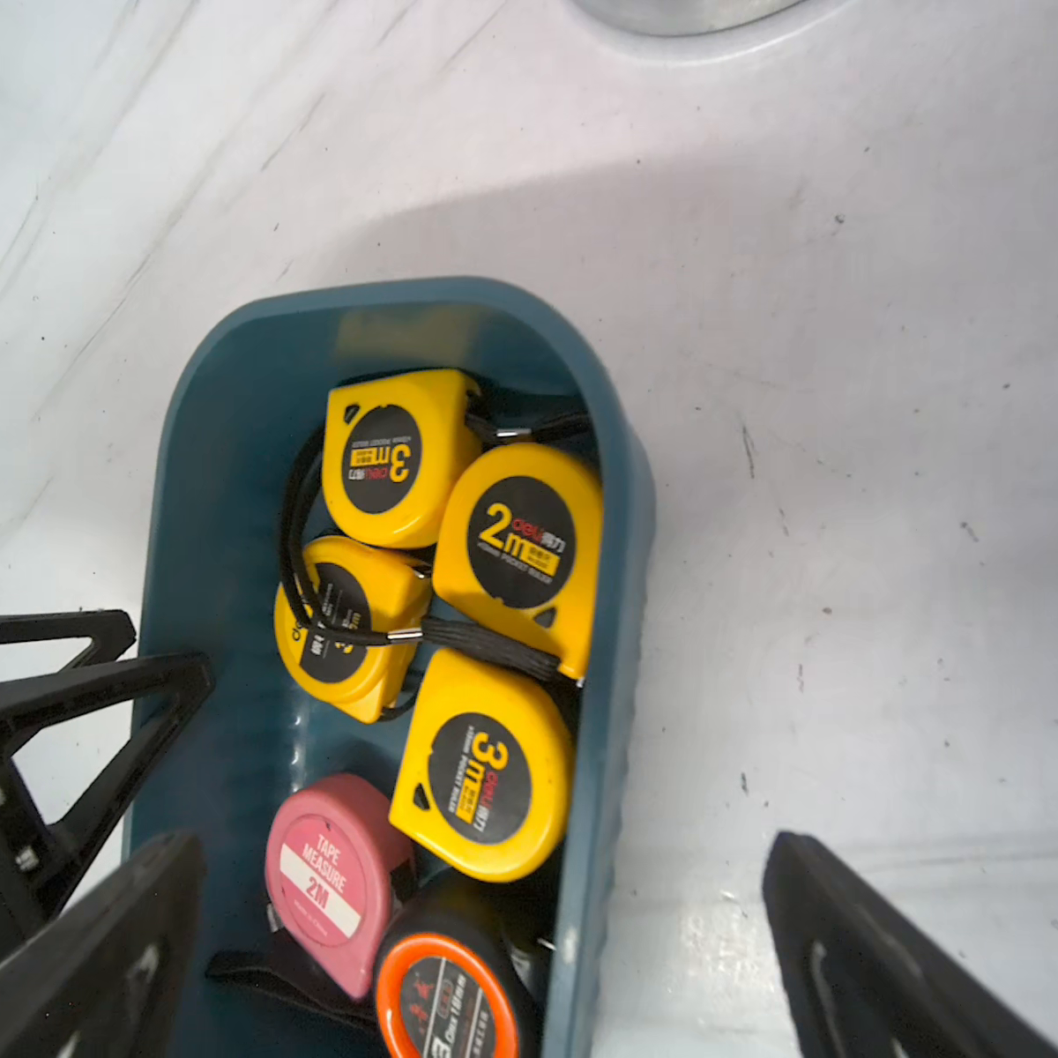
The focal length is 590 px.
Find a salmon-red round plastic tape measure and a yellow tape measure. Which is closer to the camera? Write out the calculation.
Salmon-red round plastic tape measure: pixel (339, 857), depth ≈ 19.6 cm
Yellow tape measure: pixel (480, 802), depth ≈ 16.9 cm
Depths: 16.9 < 19.6
Closer to the camera: yellow tape measure
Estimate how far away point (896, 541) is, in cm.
14.8
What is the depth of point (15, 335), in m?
0.419
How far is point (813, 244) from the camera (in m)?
0.159
